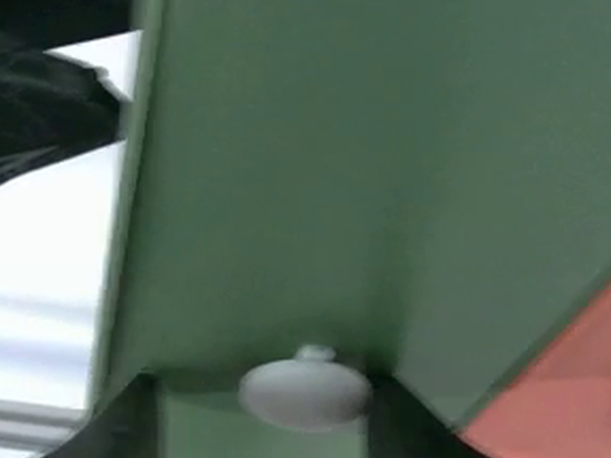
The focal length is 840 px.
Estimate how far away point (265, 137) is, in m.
0.099
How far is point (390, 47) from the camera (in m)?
0.088
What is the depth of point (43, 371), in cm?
78.8
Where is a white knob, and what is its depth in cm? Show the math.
Position in the image: (303, 382)
Edges: (239, 389), (371, 389)
Size in the image = 371 - 239 = 132 px
True size ~ 2.2 cm
Depth = focal length * true size / size in the image = 840 * 2.2 / 132 = 14.0 cm
